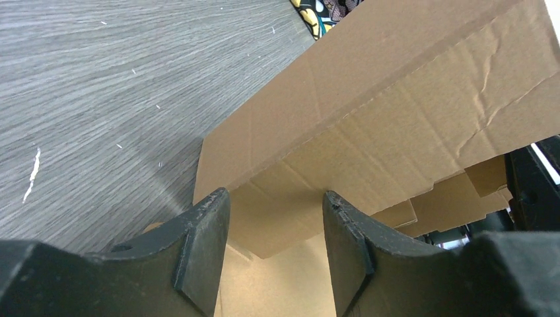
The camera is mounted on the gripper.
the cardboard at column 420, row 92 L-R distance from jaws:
Right 0.056 m
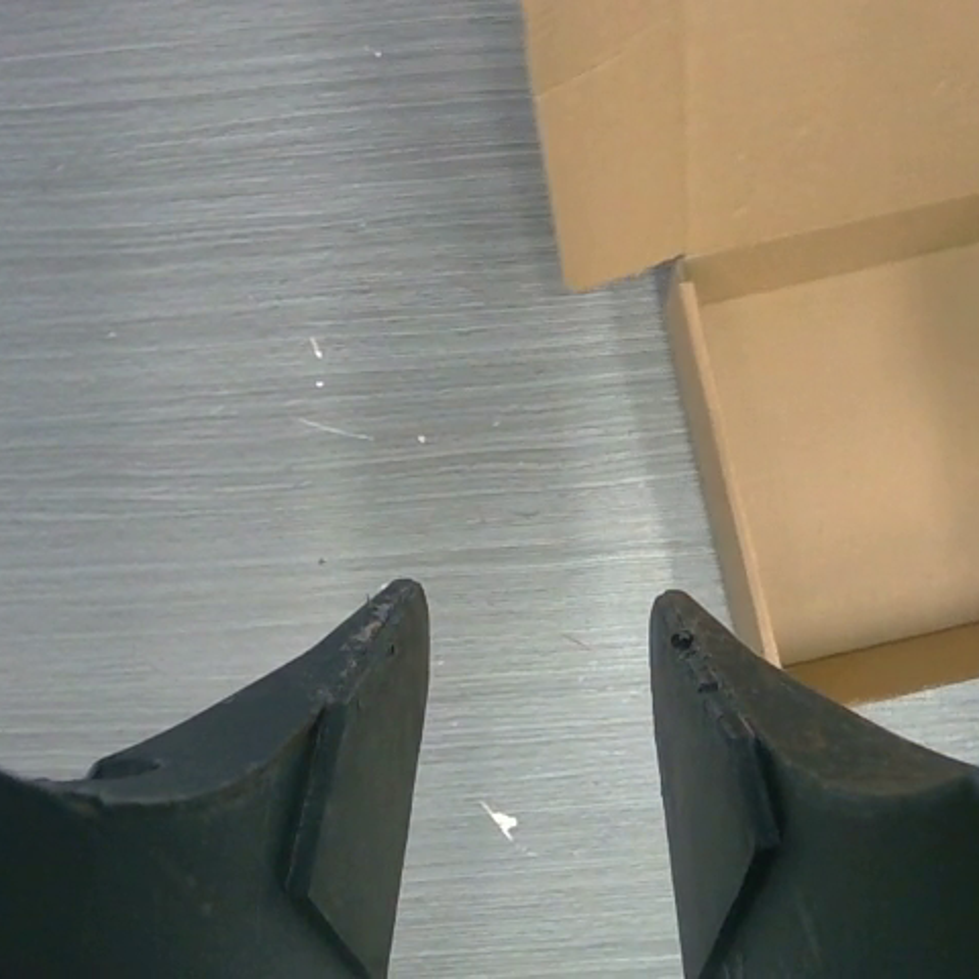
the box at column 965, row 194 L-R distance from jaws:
Right 0.177 m
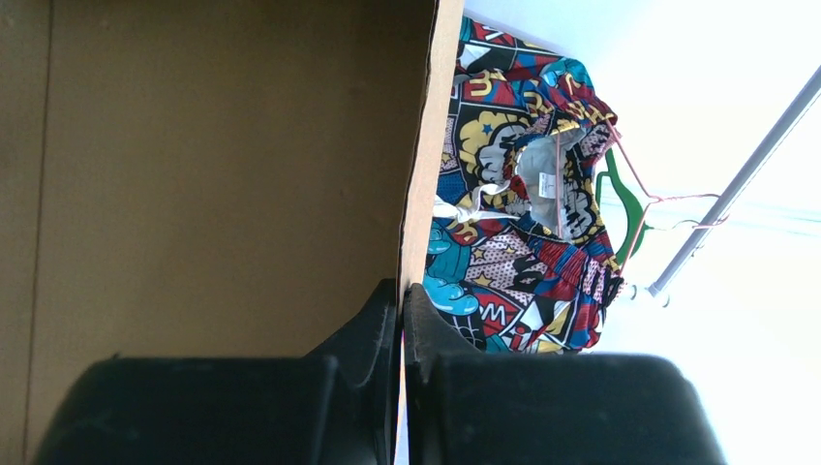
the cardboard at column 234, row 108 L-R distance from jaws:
Left 0.075 m
